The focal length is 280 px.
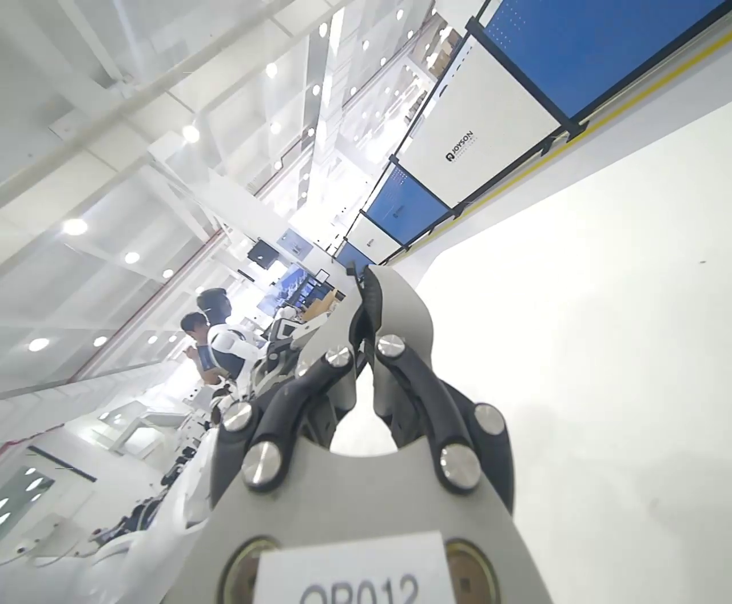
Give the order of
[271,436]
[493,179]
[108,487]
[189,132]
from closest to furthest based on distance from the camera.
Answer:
[271,436] → [493,179] → [189,132] → [108,487]

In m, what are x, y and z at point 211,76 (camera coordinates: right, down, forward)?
(-2.088, -2.814, 3.351)

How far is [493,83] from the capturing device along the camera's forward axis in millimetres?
1968

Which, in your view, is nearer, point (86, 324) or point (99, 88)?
point (99, 88)

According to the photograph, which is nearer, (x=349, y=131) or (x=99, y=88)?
(x=99, y=88)

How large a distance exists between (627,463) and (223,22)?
538.5 centimetres

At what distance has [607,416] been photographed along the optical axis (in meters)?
0.188

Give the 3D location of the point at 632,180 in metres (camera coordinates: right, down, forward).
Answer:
(0.320, -0.134, 0.314)

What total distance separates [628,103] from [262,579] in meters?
2.550

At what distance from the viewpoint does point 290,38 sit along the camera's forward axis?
3.705m

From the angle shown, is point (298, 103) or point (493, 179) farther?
point (298, 103)

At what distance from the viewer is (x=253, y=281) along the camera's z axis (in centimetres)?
534.4

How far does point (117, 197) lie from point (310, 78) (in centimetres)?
382.1

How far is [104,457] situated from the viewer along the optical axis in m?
4.209

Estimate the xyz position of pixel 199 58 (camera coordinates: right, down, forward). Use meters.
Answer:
(-2.208, -3.000, 3.285)

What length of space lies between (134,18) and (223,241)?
340.6cm

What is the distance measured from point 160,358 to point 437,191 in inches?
264.19

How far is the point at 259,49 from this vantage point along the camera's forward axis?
3.567m

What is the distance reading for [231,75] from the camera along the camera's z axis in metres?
3.435

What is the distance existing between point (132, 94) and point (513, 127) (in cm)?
420.8

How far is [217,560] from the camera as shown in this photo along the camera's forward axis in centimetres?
4.5

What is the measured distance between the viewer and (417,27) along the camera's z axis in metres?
5.336

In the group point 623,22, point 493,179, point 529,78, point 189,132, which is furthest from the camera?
point 189,132
